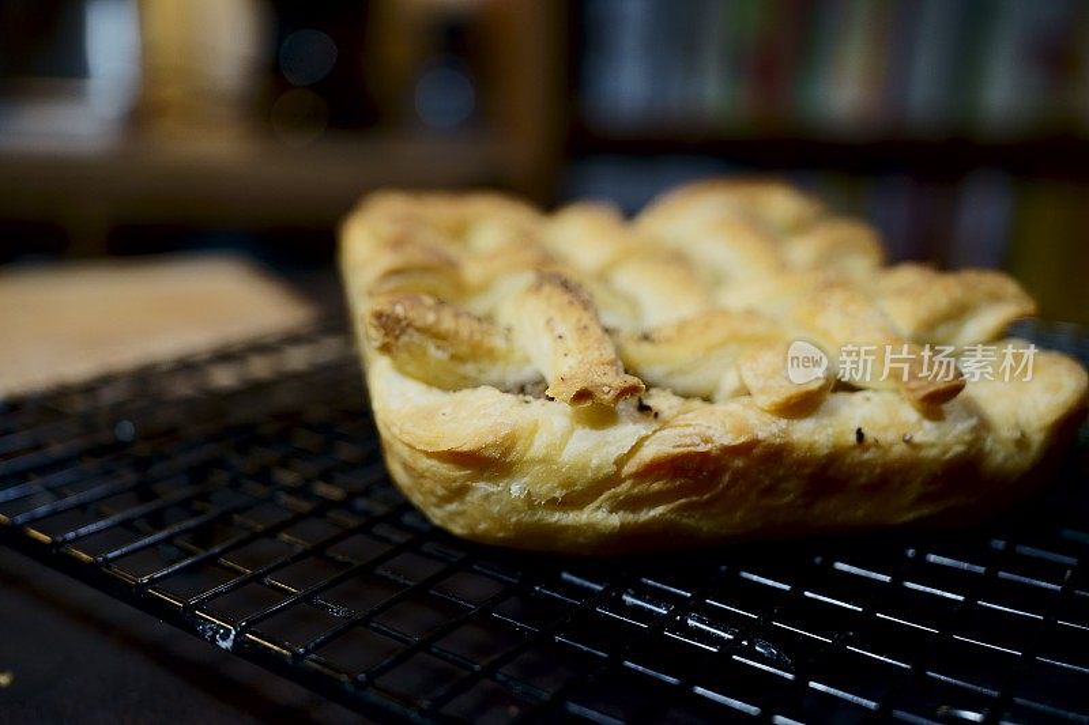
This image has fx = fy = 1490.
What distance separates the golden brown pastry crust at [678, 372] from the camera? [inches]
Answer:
11.9
